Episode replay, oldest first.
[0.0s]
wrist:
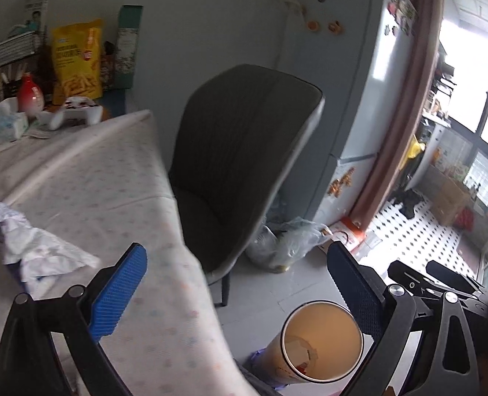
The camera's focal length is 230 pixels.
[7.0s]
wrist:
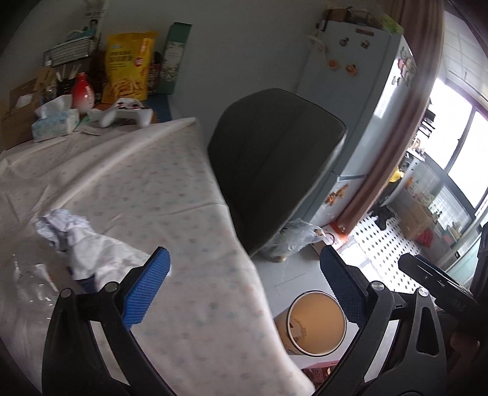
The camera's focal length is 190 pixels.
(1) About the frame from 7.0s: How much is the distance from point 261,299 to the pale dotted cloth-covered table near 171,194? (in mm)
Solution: approx. 198mm
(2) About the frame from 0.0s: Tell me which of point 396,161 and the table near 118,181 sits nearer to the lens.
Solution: the table near 118,181
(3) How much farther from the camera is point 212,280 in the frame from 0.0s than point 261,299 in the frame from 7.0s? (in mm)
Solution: 371mm
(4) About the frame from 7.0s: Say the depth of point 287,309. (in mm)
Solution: approx. 494mm
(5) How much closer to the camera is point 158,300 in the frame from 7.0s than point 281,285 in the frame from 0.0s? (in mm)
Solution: 878mm
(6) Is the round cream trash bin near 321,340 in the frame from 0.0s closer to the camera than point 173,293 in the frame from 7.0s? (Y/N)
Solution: N
